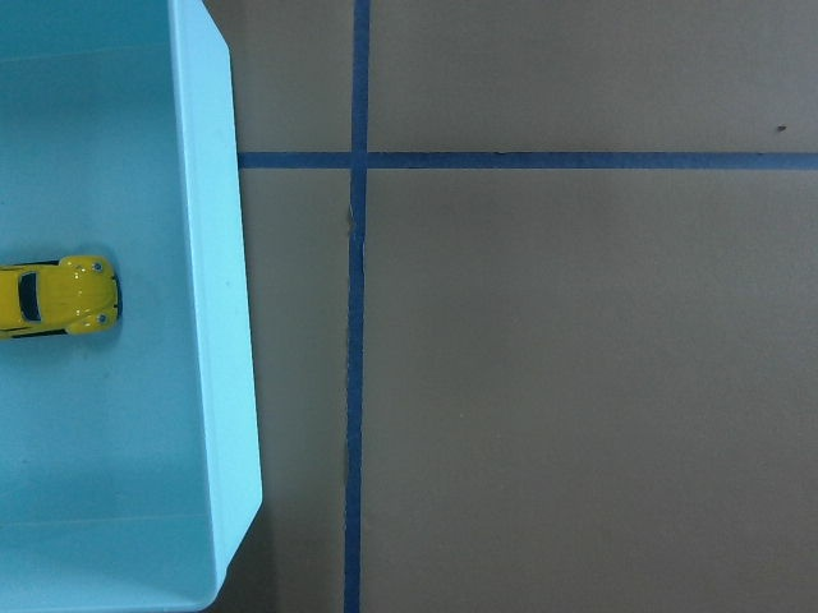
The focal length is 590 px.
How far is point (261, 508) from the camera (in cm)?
38.5
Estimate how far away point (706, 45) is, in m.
0.365
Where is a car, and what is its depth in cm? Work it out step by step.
Location: (67, 296)
Endpoints: (56, 260), (61, 333)
Size in pixels = sqrt((61 - 56)^2 + (333 - 260)^2) = 73 px
Physical size ≈ 4.5 cm
Depth = focal length * physical size / size in pixels = 590 * 4.5 / 73 = 36.4 cm
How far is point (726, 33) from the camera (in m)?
0.364
